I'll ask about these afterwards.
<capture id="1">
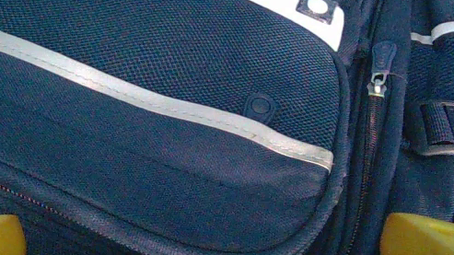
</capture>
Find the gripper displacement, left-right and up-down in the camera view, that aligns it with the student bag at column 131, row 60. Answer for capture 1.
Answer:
left: 3.1 cm; up: 1.7 cm
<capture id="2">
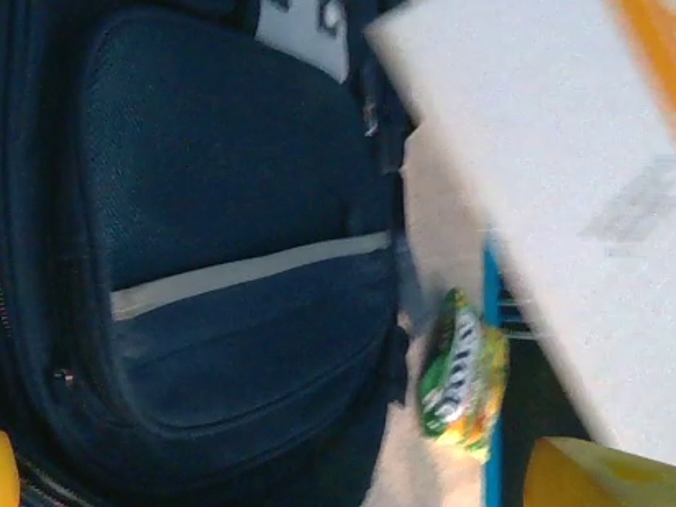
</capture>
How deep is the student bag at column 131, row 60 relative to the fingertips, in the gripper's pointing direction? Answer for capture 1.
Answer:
about 8.3 cm
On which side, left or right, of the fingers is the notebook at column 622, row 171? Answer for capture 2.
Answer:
right
